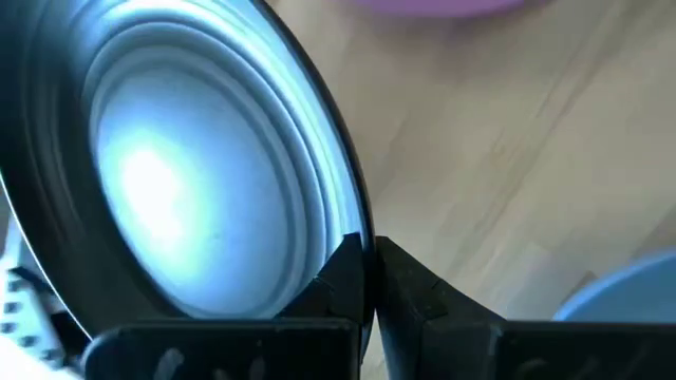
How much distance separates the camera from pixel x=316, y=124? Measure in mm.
Looks like 110mm.
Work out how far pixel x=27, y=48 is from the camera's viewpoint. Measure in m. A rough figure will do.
It's about 0.14m away.
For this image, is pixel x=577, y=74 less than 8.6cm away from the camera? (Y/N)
N
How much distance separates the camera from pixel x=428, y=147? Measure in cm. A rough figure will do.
18cm.
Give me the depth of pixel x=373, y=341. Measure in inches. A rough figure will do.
9in or so.
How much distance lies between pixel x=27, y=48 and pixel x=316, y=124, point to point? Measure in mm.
131mm or so.
